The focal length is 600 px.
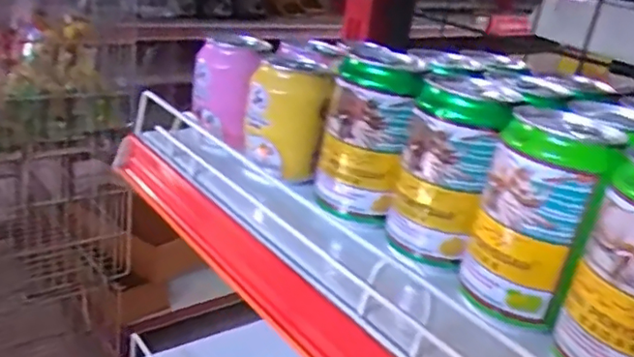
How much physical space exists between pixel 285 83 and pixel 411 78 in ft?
0.340

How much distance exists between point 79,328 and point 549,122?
1.197 m

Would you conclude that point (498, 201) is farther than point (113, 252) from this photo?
No

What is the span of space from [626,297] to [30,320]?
1.225 m

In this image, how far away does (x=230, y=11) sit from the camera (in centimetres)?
145.9

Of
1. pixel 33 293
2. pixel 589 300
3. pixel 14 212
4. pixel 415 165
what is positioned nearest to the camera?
pixel 589 300

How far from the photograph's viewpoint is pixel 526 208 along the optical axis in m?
0.312

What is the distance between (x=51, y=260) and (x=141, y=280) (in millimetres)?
203

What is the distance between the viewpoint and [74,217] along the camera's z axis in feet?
4.508

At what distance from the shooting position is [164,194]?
1.676 feet

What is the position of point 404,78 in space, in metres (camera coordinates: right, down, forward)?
(0.057, -0.065, 0.392)

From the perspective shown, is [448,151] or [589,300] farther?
[448,151]

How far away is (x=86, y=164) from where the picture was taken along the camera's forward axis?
1.545 meters

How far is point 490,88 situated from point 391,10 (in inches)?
10.68

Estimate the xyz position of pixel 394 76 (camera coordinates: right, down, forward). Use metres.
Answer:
(0.051, -0.066, 0.393)

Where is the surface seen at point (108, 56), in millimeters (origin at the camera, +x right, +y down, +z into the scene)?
(-411, -241, 1189)

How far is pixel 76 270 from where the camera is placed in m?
1.290

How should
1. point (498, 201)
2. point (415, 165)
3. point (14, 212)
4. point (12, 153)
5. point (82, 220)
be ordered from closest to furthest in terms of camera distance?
point (498, 201), point (415, 165), point (12, 153), point (82, 220), point (14, 212)

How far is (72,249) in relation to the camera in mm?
1295

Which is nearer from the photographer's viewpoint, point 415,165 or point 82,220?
point 415,165

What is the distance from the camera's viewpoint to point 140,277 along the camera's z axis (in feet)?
4.618

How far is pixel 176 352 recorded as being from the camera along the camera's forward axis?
25.83 inches

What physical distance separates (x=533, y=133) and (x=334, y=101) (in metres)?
0.143
